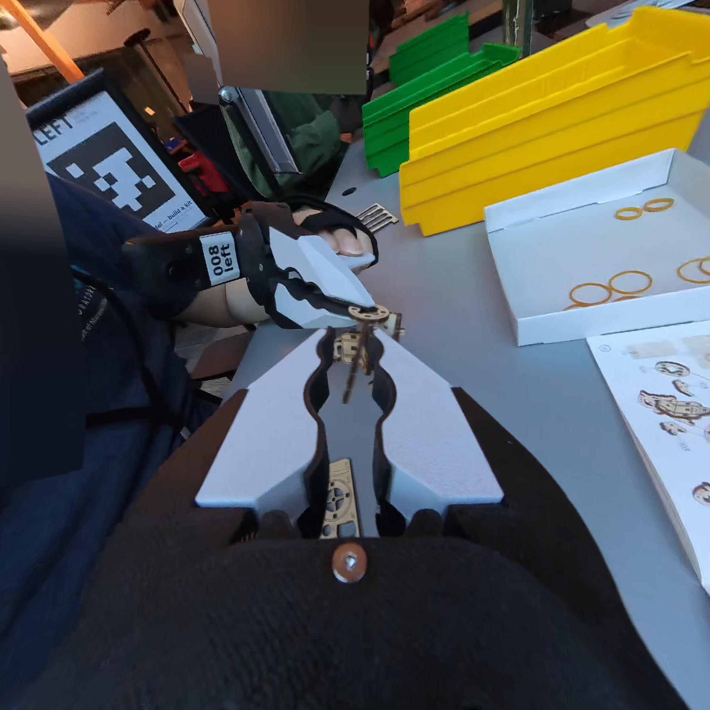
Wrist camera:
From the camera's point of view, how much farther is point [581, 468] than point [705, 548]? (in centimeters) Format: JSON -> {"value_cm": 4.5}
Find the difference in distance from the camera, point [700, 44] versus point [697, 513]. (in centimeters) Format: JSON -> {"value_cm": 12.7}
distance camera point [390, 303]
(in centimeters) Format: JSON -> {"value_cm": 35.6}
Could you estimate how far point [467, 135] is from the camera? (in centimeters) Format: JSON -> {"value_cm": 46.0}
